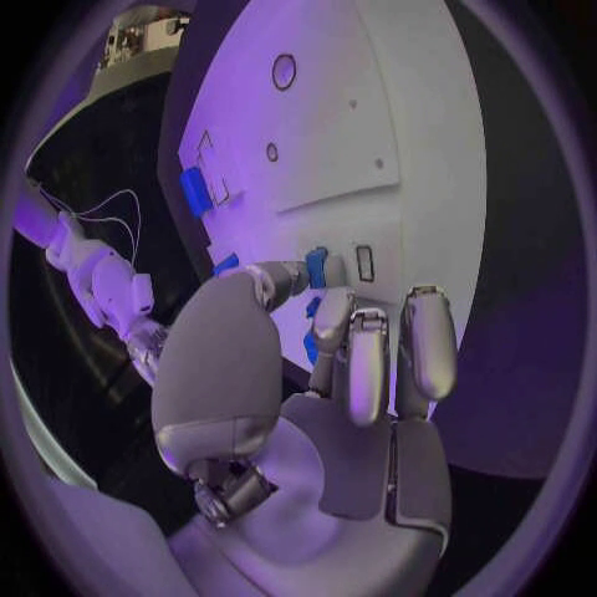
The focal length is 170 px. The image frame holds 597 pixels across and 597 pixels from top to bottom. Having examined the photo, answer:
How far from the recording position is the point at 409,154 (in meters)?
0.069

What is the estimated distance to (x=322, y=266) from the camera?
126mm

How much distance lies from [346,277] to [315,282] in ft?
0.084

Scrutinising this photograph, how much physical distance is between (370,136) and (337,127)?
2.0 centimetres

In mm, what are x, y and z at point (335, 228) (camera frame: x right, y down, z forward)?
(25, -41, 118)

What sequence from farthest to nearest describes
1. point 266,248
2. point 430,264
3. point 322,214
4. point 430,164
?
1. point 266,248
2. point 322,214
3. point 430,264
4. point 430,164

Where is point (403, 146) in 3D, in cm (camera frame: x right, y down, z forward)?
(5.7, -6.8, 6.8)

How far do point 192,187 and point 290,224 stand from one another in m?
0.167

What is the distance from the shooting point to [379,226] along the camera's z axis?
9.7cm

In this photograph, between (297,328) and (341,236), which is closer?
(341,236)

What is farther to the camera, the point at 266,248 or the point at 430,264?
the point at 266,248

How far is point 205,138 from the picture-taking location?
5.63 inches

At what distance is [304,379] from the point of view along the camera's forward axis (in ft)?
1.154

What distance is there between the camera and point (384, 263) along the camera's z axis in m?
0.105

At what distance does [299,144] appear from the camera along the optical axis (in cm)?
9.9

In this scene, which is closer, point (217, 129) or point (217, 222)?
point (217, 129)

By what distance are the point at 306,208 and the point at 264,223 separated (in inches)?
2.28

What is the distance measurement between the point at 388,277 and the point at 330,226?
0.052 meters

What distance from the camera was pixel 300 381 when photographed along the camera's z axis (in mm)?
375

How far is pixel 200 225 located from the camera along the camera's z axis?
288mm

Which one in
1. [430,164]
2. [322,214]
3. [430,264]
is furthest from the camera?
[322,214]

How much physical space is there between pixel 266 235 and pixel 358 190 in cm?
10.6

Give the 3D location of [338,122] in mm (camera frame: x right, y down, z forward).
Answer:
(23, -83, 77)
